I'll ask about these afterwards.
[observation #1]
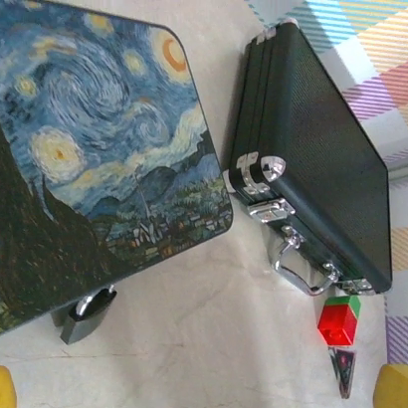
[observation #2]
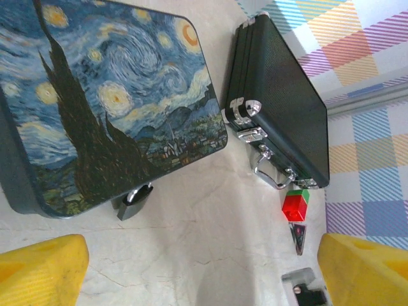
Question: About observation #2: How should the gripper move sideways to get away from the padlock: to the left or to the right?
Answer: right

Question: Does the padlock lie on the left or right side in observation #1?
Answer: left

